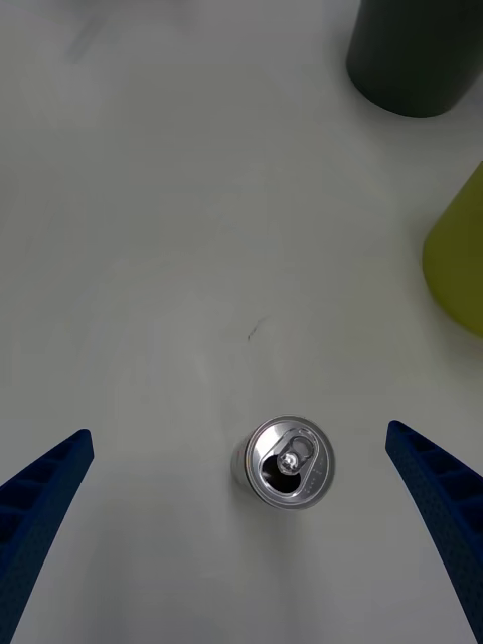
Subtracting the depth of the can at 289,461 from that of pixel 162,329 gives 11.9 cm.
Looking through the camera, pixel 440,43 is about 39.5 cm away.
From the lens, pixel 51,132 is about 39.7 cm away.
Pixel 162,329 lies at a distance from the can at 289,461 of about 16.8 cm.
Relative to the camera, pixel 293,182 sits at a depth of 41.9 cm.
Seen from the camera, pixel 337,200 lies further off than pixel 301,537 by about 12.1 cm.
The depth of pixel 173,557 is 28.1 cm.
